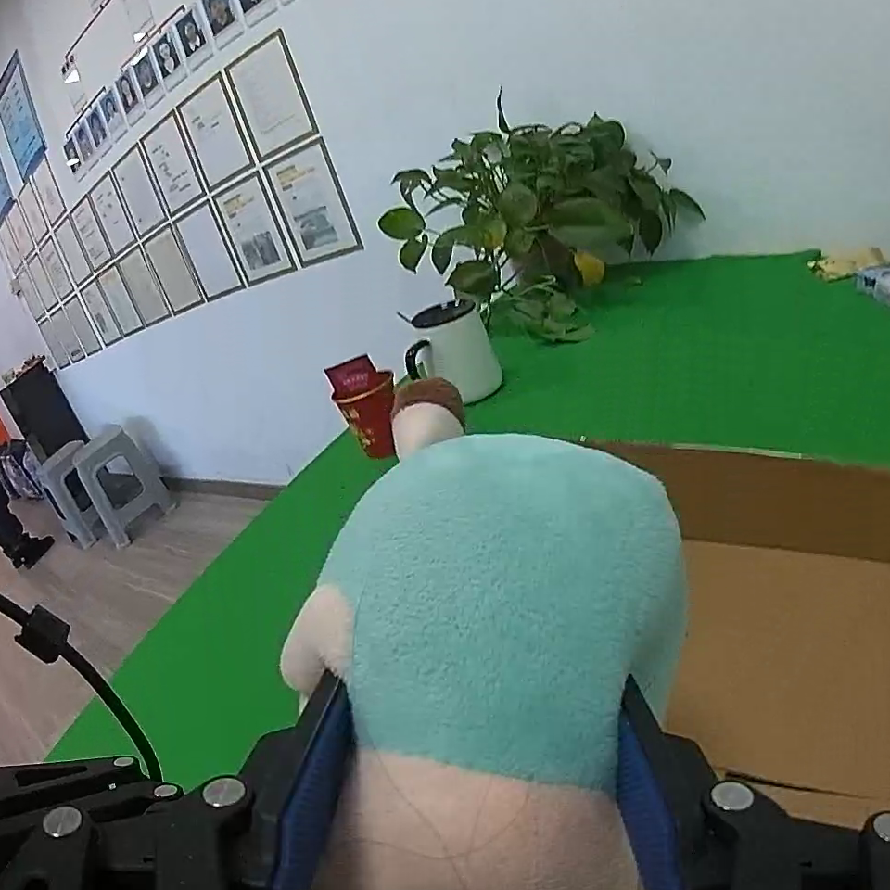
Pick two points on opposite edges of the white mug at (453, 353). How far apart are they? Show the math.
Actual size ~ 9.5 cm
Edge pixels: (407, 371), (489, 340)
Size in the image = sqrt((489 - 407)**2 + (371 - 340)**2) = 88 px
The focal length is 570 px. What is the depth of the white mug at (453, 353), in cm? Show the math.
Depth = focal length * actual size / size in the image = 570 * 9.5 / 88 = 61.5 cm
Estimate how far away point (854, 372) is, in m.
0.460
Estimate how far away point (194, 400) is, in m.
1.830
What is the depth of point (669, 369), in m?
0.556
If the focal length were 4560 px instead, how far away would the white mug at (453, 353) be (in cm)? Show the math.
Depth = focal length * actual size / size in the image = 4560 * 9.5 / 88 = 492.3 cm
